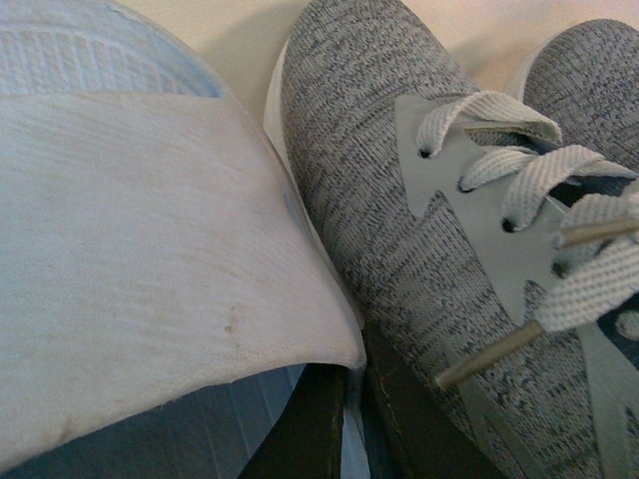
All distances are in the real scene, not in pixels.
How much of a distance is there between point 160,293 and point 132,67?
6.5 centimetres

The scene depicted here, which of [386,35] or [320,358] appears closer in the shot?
[320,358]

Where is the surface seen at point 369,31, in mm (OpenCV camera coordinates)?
(16, -66, 123)

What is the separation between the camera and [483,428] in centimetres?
7.7

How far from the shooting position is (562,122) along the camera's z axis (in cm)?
15.8

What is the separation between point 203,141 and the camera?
0.09 m

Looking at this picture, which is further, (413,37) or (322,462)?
(413,37)

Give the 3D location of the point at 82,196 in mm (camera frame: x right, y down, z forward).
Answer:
(-41, -8, 68)

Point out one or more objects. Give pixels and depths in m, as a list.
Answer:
- white sole (129, 249): 0.064 m

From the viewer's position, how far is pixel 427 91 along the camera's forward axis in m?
0.11

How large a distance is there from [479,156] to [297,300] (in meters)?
0.05

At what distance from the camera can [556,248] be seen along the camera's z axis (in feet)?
0.23

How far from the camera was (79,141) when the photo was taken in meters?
0.07

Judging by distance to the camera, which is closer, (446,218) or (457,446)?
(457,446)

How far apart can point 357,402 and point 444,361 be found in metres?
0.02

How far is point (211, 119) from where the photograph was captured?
0.09 meters

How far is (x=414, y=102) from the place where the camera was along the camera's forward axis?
4.12 inches

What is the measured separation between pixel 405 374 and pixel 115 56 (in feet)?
0.32
